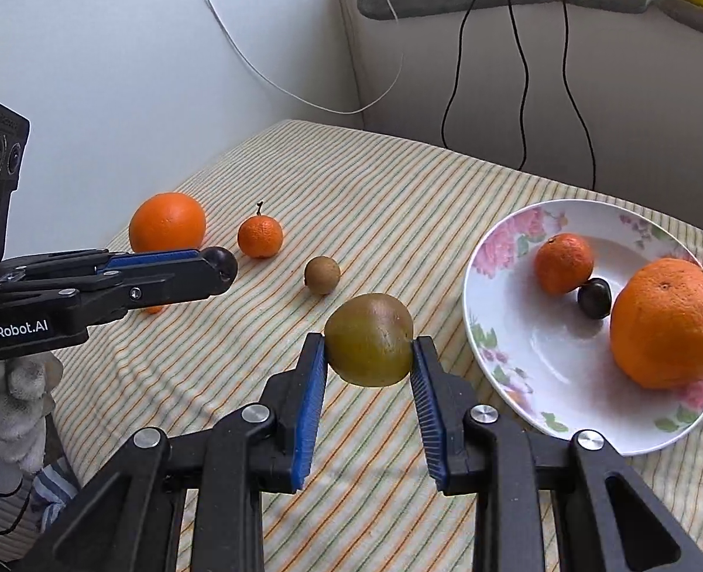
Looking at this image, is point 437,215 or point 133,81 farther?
point 133,81

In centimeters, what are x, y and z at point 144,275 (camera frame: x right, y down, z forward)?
(-8.6, -0.3, 13.3)

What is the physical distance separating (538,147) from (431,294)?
325 millimetres

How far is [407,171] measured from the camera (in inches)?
12.73

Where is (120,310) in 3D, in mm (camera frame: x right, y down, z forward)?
(-90, 11, 119)

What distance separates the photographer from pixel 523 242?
21.5 centimetres

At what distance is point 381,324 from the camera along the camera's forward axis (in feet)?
0.356

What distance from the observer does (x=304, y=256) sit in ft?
0.924

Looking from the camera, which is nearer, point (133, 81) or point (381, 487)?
point (381, 487)

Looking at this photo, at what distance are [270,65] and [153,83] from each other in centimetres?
17.8

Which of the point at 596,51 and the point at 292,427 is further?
the point at 596,51

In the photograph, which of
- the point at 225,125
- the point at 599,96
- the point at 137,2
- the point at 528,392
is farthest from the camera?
the point at 225,125

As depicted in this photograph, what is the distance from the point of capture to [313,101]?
51.9cm

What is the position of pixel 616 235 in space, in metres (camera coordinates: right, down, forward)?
(0.186, -0.031, 0.201)

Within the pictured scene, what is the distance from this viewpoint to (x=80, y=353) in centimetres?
25.2

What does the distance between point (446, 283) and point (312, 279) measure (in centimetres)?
9.0

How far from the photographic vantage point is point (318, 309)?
0.803 ft

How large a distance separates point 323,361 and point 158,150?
1.304 feet

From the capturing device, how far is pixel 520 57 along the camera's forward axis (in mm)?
335

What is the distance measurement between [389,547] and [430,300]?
152mm

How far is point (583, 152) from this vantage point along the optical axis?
38.1 cm

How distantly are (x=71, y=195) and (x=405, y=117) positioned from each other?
493 millimetres

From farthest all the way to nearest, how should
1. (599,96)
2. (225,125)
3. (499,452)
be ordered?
(225,125)
(599,96)
(499,452)
